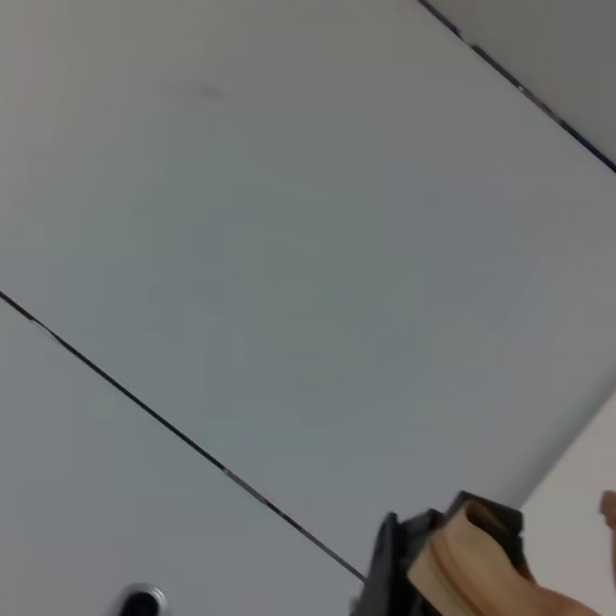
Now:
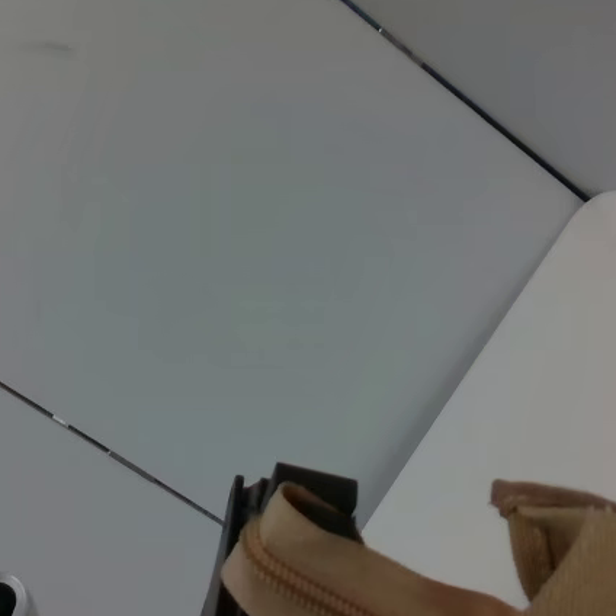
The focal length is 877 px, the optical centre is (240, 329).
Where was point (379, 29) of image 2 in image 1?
[520, 87]
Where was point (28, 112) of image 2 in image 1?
[180, 149]
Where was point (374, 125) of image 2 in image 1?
[507, 178]
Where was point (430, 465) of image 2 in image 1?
[543, 517]
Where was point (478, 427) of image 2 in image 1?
[596, 482]
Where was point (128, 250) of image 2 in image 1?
[259, 281]
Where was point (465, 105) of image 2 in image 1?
[602, 163]
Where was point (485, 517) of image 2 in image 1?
[598, 571]
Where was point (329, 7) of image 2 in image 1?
[470, 64]
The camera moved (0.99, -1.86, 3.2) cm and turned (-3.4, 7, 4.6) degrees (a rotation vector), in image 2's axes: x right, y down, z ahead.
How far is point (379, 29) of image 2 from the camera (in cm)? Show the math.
In image 1: (520, 87)
Lens distortion: small
Corrected for the turn = (520, 87) rotated by (3.4, -7, -4.6) degrees = (388, 21)
Disparity in x = 388 − 379 = 9 px, too small to triangulate
Depth ≈ 71.7 cm
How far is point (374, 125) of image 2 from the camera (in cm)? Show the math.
In image 1: (507, 178)
Lens distortion: small
Corrected for the turn = (507, 178) rotated by (3.4, -7, -4.6) degrees = (382, 112)
Disparity in y = 112 − 125 = -13 px
Pixels from centre = 112 − 329 = -217 px
Depth = (focal length × move down − pixels from centre × move ahead) / disparity = (877 × (-1.86) − (-217) × 3.2) / (-13) = (-1631.22 − (-694.4)) / (-13) = -936.82 / (-13) = 72.1 cm
